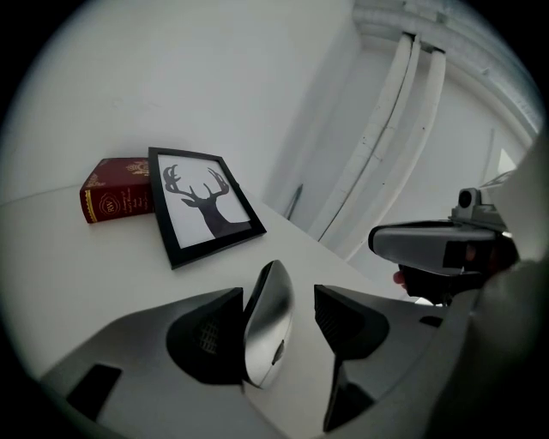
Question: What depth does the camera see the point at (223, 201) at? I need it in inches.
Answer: 7.9 inches

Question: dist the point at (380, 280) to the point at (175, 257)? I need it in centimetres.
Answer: 79.5 centimetres

